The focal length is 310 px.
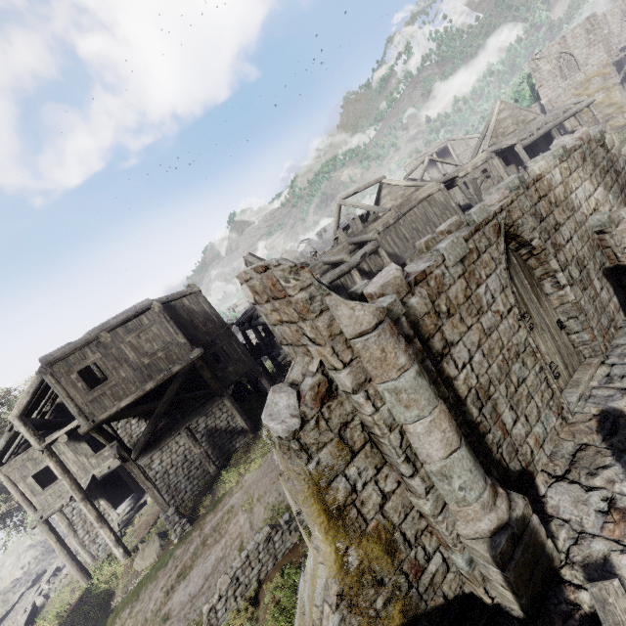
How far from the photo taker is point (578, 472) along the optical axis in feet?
18.2

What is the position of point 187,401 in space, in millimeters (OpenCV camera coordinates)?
(-6045, 4258, 15055)

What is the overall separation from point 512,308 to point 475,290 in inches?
43.2

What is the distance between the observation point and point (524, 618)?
430cm

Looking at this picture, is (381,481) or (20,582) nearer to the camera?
(381,481)

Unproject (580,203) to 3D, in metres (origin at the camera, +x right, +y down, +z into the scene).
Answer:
(6.97, -2.84, 8.16)

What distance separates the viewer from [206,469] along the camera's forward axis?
15.7 metres

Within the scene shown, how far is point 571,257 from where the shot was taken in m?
7.48

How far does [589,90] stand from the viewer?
111 feet

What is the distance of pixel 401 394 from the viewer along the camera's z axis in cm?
385

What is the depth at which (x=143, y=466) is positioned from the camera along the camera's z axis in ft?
47.7

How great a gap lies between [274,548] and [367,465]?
683cm

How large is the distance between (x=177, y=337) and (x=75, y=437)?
8.03 m

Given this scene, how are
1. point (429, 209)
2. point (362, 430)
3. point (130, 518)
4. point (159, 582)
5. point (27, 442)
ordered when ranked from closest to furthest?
point (362, 430) → point (159, 582) → point (27, 442) → point (130, 518) → point (429, 209)

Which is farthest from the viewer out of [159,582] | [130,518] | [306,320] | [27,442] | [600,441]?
[130,518]

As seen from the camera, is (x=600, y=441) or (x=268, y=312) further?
(x=600, y=441)

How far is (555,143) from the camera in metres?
8.76

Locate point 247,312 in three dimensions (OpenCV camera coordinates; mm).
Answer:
(-4910, -37, 23625)

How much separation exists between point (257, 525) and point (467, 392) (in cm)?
878

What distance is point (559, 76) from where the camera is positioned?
35.1 metres

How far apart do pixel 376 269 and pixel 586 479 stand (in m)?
15.8

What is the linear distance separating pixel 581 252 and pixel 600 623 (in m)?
7.29

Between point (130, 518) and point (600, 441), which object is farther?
point (130, 518)
